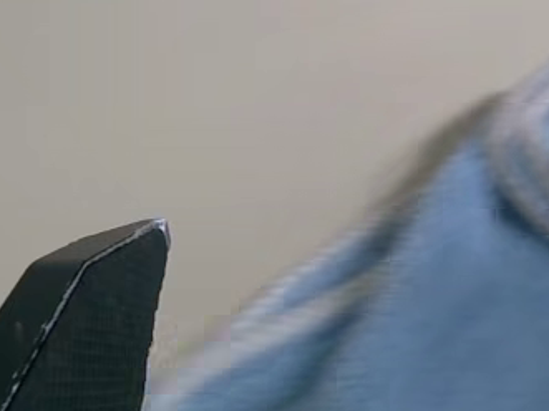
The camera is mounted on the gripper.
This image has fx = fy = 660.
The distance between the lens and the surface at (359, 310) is 19.0 cm.
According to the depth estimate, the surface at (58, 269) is 7.9 cm from the camera.
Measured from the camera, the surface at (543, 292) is 20.9 cm away.
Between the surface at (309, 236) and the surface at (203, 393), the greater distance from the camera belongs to the surface at (309, 236).
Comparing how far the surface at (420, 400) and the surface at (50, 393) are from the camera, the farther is the surface at (420, 400).
